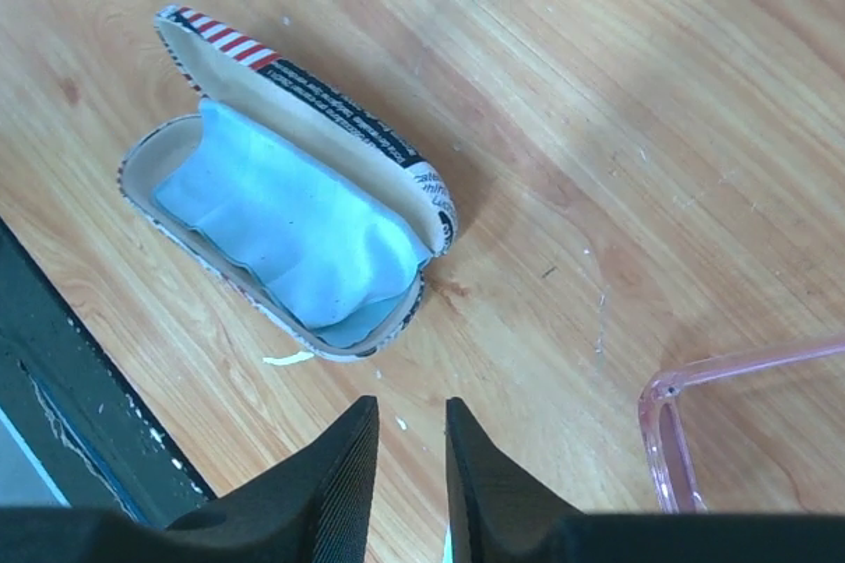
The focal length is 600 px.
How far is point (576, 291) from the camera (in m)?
0.240
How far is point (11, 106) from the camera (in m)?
0.375
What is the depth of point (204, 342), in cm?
34.0
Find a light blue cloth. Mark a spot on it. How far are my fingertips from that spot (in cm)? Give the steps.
Where the fingertips would meet: at (409, 411), depth ≈ 14.9 cm
Light blue cloth: at (333, 254), depth ≈ 26.7 cm
Forward = object depth − fingertip depth = 26.7 − 14.9 = 11.8 cm
Right of the fingertips ≈ -3.8 cm
Down from the fingertips ≈ -5.4 cm
Distance = √(forward² + right² + down²) = √(11.8² + (-3.8)² + (-5.4)²) = 13.5 cm
